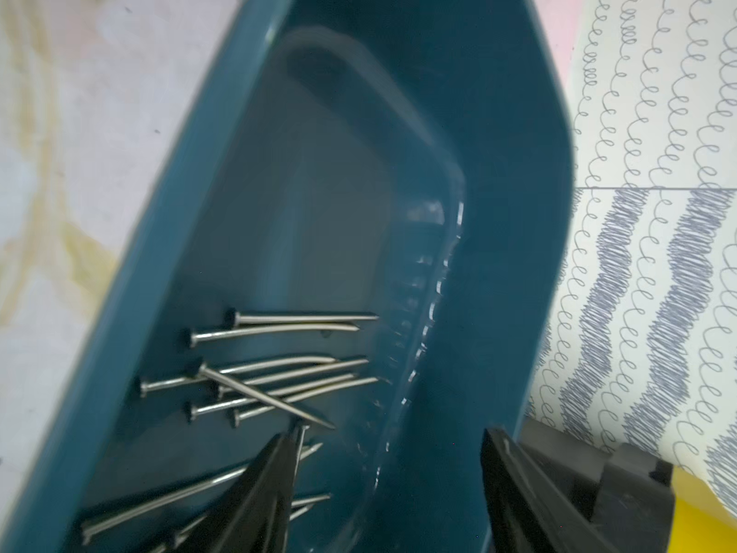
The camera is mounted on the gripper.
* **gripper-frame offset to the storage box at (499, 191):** right: 6.2 cm / up: 4.7 cm / forward: 11.1 cm
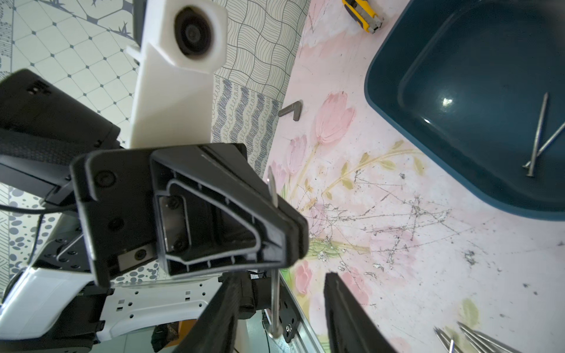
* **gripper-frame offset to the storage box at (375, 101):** right: 12.8 cm / up: 4.9 cm / forward: 22.0 cm
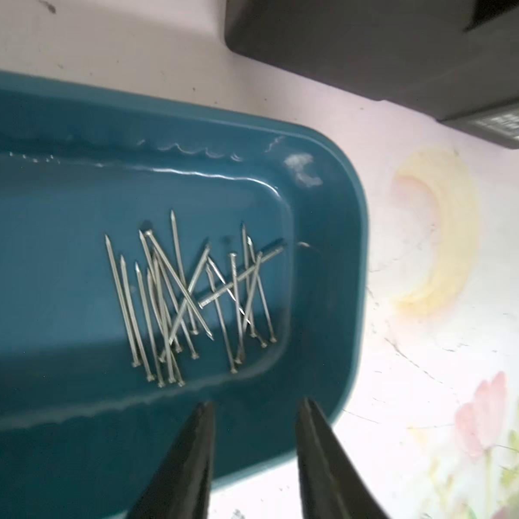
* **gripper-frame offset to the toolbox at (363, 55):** right: 6.1 cm / up: 10.7 cm / forward: 13.0 cm
